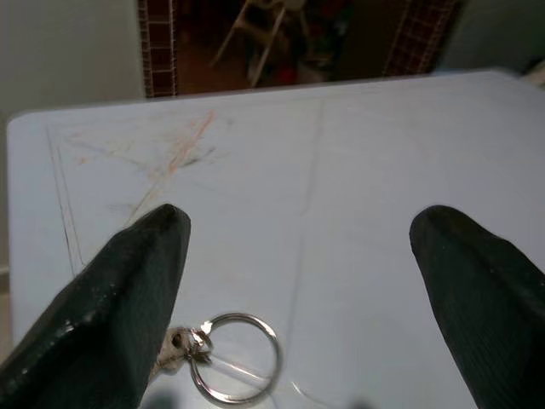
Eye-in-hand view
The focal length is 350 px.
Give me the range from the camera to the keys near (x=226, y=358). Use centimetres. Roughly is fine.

Approx. 16 centimetres.

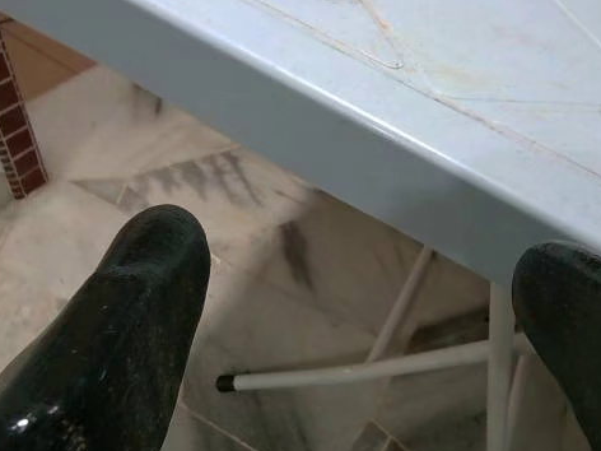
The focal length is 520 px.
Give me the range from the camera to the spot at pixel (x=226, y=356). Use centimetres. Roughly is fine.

Approx. 86 centimetres.

